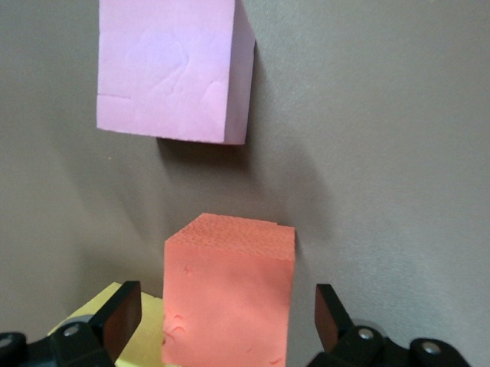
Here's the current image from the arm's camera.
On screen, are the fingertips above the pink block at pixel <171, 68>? no
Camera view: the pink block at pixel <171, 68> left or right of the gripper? left
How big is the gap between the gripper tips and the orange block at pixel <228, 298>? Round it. about 0.03 m
